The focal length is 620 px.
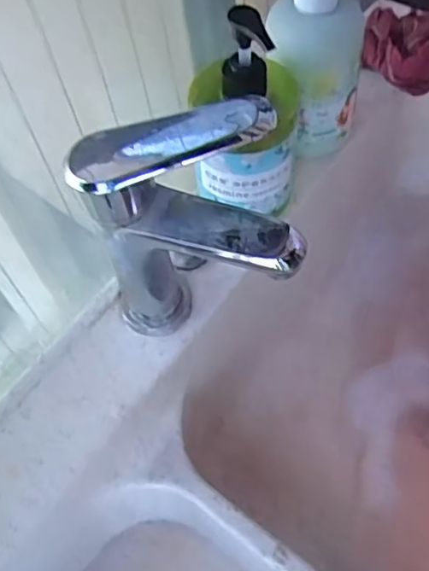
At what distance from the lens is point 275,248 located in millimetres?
339

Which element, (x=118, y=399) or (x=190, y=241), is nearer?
(x=190, y=241)

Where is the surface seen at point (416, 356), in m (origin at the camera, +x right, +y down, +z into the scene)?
(0.203, 0.071, 0.630)

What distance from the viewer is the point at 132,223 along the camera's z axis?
34.9cm

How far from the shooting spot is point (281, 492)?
566 millimetres

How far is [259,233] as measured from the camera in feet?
1.113

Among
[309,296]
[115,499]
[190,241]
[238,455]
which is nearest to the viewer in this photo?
[190,241]

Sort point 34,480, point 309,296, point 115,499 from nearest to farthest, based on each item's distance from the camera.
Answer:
point 34,480 → point 115,499 → point 309,296

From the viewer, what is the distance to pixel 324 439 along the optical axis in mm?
604

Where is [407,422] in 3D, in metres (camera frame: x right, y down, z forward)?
(0.184, 0.130, 0.603)

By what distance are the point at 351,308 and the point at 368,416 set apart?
110 mm

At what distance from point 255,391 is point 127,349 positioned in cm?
19.4

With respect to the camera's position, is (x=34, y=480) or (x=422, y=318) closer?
(x=34, y=480)

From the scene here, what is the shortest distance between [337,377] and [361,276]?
0.109m

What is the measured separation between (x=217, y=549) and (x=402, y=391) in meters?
0.240

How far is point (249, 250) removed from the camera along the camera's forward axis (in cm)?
33.6

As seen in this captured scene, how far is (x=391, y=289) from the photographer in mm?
655

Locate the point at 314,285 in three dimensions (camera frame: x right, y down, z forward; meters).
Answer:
(0.103, 0.000, 0.640)

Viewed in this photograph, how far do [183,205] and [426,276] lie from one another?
0.385 metres

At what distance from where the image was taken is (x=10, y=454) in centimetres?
42.3

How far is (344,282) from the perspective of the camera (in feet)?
2.126

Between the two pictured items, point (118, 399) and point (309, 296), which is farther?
point (309, 296)

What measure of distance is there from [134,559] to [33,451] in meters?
0.138
